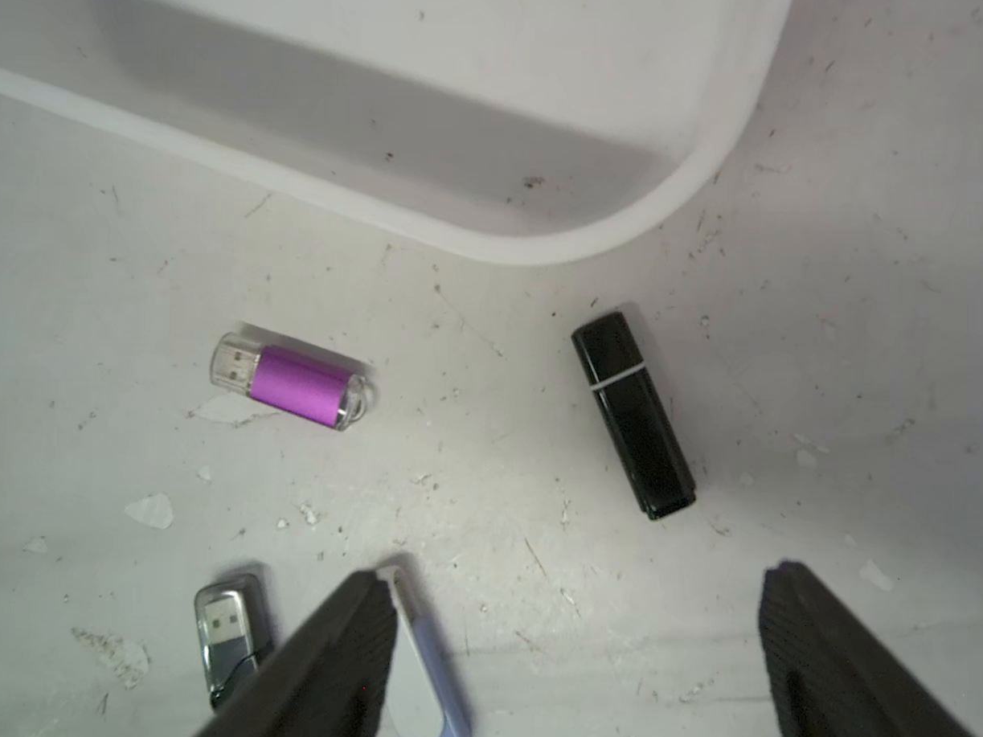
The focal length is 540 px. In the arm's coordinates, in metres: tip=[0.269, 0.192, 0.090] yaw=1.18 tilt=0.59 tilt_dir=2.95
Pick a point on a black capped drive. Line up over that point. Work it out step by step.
Black capped drive: pixel (633, 412)
Spot straight below the gripper: (606, 491)
Error right in the picture ≈ 0.008 m
Error up in the picture ≈ 0.024 m
Picture right, in the arm's axes = (cos(yaw), sin(yaw)) = (cos(1.18), sin(1.18)) = (0.381, 0.925)
Picture up, in the arm's axes = (-sin(yaw), cos(yaw)) = (-0.925, 0.381)
Move = error right × picture right + error up × picture up = 0.008 × (0.381, 0.925) + 0.024 × (-0.925, 0.381) = (-0.019, 0.017) m
Goal = tip + move = (0.269, 0.192) + (-0.019, 0.017) = (0.250, 0.209) m
Distance to move = √((-0.019)² + 0.017²) = 0.025 m
Lined up already (within 0.02 m)? 0.025 ≥ 0.02, so no
